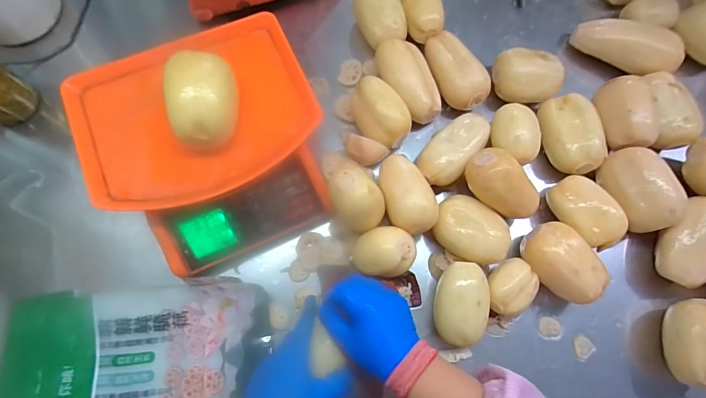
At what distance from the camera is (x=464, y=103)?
56.4cm

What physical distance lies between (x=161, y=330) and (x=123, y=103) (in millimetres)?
304

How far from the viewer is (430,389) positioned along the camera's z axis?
0.36 meters

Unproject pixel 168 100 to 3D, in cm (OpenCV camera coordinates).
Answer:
(-20.3, -10.9, 40.3)

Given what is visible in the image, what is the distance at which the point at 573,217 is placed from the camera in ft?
1.68

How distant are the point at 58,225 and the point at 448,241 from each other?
0.57 m

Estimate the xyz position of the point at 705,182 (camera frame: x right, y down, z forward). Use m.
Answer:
(0.506, -0.023, 0.524)

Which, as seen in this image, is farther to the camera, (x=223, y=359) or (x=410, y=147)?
(x=410, y=147)

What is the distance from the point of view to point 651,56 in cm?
56.8

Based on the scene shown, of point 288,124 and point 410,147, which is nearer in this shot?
point 288,124

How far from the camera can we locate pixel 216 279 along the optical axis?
19.55 inches

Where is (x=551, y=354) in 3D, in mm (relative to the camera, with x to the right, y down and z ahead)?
(277, 217, 509)

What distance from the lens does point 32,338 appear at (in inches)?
19.13

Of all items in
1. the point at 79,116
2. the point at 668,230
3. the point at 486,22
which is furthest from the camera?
the point at 486,22

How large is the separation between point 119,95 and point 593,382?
2.421ft

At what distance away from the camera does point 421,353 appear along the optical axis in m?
0.38

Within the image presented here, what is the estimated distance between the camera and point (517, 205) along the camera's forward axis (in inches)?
19.67

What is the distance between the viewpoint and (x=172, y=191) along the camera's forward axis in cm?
43.3

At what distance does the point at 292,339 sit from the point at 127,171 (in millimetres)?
282

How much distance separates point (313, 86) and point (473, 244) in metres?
0.35

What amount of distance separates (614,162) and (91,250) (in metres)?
0.77

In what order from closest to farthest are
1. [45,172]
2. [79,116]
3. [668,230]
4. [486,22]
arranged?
[79,116] < [668,230] < [45,172] < [486,22]

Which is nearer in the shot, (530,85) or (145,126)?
(145,126)
